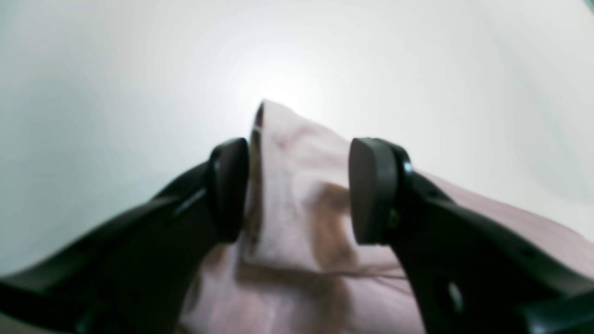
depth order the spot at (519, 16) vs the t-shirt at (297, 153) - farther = spot at (519, 16)
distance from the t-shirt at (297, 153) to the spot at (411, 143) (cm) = 8.7
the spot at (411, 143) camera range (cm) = 17.6
